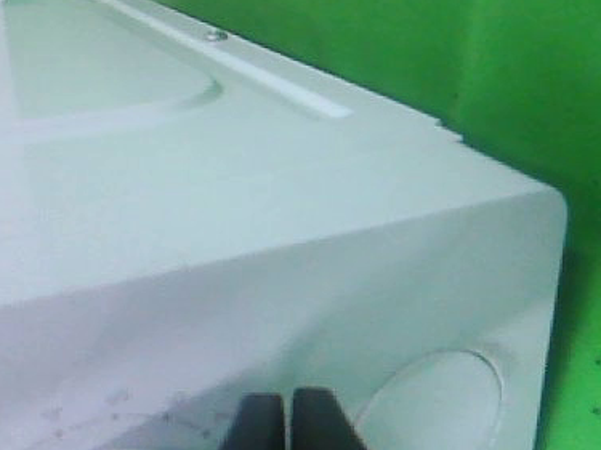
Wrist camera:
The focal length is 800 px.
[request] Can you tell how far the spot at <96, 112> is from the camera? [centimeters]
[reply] 18 cm.
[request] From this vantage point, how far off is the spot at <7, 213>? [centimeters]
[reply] 13 cm.
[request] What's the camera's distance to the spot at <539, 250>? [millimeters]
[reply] 143 mm.
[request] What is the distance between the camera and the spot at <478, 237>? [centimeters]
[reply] 14 cm.
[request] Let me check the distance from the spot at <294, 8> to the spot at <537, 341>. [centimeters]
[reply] 15 cm.
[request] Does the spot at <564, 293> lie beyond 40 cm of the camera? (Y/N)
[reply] N.
